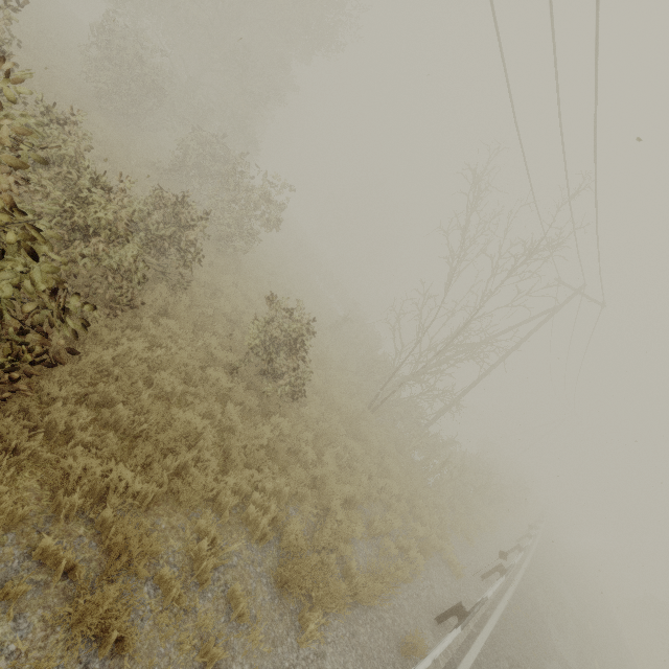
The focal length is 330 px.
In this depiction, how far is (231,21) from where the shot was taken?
22500 mm

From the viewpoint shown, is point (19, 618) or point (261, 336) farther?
point (261, 336)

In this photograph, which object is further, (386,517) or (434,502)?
(434,502)

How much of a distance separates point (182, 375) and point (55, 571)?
3.74 meters

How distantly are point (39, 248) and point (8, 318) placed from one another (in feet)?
2.24

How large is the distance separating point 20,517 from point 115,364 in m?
3.01

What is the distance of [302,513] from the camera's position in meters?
6.90

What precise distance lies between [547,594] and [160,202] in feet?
72.0

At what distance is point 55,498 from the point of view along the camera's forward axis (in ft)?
12.2

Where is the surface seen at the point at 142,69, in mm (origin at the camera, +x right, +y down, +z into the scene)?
(-8866, -12248, 15461)

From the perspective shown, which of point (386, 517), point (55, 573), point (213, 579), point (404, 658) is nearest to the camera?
point (55, 573)

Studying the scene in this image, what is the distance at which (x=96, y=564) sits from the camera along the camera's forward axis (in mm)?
3650

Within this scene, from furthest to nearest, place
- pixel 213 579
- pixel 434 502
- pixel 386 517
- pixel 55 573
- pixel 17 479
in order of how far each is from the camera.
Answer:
pixel 434 502
pixel 386 517
pixel 213 579
pixel 17 479
pixel 55 573

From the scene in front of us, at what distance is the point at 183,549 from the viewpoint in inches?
176

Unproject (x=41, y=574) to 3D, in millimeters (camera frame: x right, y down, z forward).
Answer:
(-2861, 2341, 3264)

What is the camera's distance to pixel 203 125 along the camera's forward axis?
2022cm

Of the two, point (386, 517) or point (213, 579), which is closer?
point (213, 579)

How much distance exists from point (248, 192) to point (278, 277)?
607 centimetres

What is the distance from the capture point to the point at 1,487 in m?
3.36

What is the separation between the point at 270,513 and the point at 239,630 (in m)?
1.67

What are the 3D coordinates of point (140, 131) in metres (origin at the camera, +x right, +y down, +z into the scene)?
(-10.54, -11.05, 18.19)
